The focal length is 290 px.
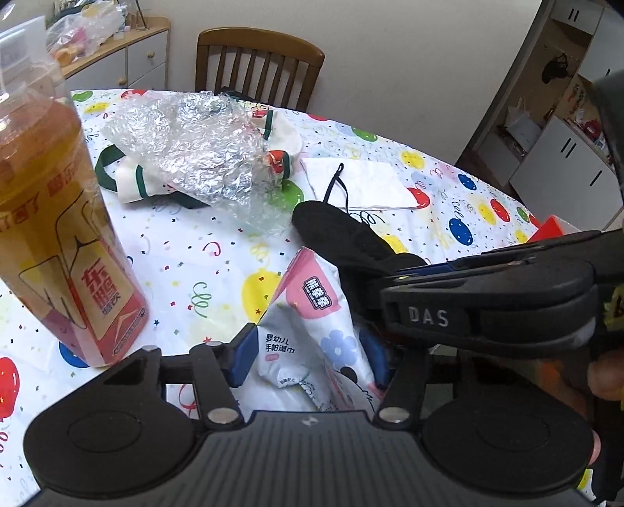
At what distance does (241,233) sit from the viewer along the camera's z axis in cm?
24.5

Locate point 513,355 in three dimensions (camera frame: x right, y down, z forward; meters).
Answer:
(0.055, 0.026, 0.062)

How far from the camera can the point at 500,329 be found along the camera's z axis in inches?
2.64

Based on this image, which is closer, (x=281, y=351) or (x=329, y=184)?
(x=281, y=351)

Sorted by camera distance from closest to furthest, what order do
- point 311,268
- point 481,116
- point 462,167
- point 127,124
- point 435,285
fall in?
point 435,285 → point 311,268 → point 127,124 → point 481,116 → point 462,167

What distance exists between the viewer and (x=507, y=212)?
42.0cm

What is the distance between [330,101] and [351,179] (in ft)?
2.797

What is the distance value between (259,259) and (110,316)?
0.417 ft

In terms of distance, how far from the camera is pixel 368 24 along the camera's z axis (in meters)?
0.748

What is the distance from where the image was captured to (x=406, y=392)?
6.8 centimetres

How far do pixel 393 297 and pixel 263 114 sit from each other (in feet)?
0.866

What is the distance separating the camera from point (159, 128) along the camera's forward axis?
204mm

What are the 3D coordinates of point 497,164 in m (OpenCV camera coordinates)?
(1.811, -0.924, 2.283)

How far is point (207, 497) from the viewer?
0.034 meters

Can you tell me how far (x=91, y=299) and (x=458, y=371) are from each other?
0.155m

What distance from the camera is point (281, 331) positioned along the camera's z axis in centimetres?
15.3

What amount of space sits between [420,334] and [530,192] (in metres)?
2.582

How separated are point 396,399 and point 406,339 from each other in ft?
0.164

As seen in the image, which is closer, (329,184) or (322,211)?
(322,211)

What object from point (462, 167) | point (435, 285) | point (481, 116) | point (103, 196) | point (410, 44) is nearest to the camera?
point (435, 285)

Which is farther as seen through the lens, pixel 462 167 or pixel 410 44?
pixel 462 167

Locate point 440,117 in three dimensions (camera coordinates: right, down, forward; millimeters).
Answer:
(546, -592, 1021)

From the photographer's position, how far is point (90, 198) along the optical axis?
9.4 centimetres
